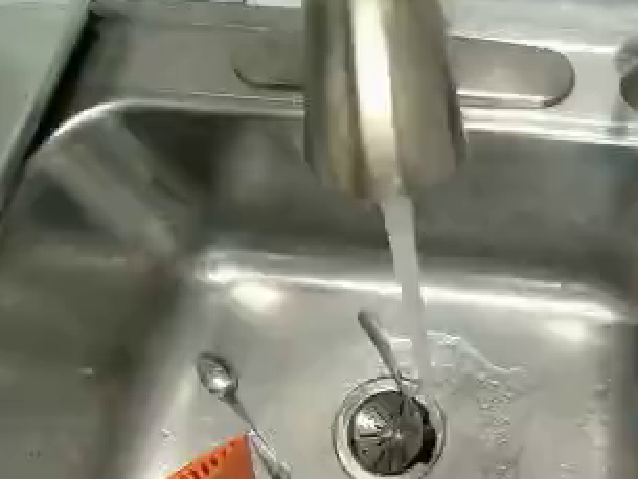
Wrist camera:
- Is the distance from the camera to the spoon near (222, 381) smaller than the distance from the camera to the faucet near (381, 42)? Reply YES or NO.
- NO.
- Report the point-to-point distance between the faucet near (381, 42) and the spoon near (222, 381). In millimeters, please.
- 457 mm.
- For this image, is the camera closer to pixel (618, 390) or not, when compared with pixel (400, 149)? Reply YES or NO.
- NO.
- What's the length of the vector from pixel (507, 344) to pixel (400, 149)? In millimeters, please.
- 399 mm.
